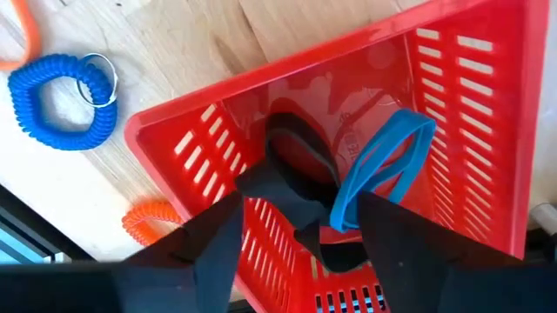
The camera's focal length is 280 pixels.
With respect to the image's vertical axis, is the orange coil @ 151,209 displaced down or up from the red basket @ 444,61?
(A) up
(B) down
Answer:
B
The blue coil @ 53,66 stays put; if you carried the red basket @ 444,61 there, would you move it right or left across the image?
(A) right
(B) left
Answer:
B
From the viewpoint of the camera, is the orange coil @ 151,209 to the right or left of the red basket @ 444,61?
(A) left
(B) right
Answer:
A
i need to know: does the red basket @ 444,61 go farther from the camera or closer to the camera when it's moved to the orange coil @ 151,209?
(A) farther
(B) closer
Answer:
A
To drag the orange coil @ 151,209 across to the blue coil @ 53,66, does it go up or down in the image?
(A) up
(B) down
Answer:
A
